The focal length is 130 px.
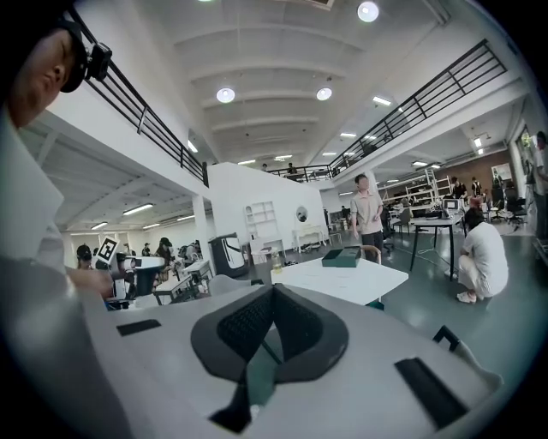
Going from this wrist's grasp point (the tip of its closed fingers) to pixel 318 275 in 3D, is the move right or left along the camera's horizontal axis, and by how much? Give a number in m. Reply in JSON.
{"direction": "right", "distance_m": 0.300}

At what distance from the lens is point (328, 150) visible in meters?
7.752

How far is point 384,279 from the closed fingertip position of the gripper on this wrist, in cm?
72.8

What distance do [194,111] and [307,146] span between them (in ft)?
21.891

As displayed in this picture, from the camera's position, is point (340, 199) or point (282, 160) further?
point (282, 160)

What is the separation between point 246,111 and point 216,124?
59.30 inches

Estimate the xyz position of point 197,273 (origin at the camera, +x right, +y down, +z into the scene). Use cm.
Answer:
(-172.7, 117.9, 253.0)

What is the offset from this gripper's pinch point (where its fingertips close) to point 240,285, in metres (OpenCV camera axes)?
(-0.302, 0.521, 0.968)

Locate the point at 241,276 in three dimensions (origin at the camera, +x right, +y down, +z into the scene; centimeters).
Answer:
(-80.7, 133.3, 292.8)

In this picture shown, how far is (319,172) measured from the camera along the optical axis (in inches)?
250.41

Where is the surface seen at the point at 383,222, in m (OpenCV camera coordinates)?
(2.268, 0.025, 2.232)

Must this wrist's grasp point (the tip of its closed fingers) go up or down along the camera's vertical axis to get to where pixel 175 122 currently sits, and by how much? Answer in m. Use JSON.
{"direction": "up", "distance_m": 2.695}

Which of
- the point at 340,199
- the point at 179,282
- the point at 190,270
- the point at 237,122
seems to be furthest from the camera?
the point at 340,199

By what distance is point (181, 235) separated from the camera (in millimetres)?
5399

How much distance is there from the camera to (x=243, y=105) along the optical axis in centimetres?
416.3

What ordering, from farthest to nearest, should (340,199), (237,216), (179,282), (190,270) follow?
(340,199) > (237,216) > (190,270) > (179,282)

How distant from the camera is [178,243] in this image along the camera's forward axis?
5.355 metres

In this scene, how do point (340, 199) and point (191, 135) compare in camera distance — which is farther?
point (340, 199)

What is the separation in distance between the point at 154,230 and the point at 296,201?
697.2cm

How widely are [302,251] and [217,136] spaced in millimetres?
6627

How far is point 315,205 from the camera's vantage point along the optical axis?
14.790 ft

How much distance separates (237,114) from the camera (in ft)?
15.046

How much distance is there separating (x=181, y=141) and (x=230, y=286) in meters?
4.017

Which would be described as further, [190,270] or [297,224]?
[297,224]

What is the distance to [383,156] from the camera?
298.0 centimetres

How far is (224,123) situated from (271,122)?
223.2cm

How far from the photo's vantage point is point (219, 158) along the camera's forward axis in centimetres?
628.9
